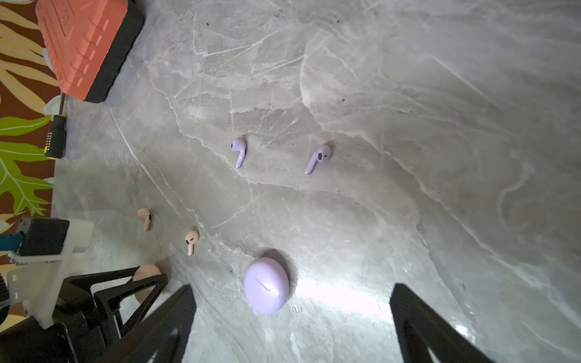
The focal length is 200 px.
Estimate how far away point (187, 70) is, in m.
0.29
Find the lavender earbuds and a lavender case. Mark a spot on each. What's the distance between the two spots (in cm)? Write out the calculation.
Lavender earbuds: at (241, 147), depth ≈ 23.5 cm
Lavender case: at (266, 284), depth ≈ 19.7 cm
Gap across the image ≈ 13.3 cm
Depth gap = 23.5 - 19.7 = 3.8 cm
Total distance = √(gap across the image² + depth gap²) = √(13.3² + 3.8²) = 13.8 cm
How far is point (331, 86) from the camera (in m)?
0.20
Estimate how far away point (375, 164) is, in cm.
17.9
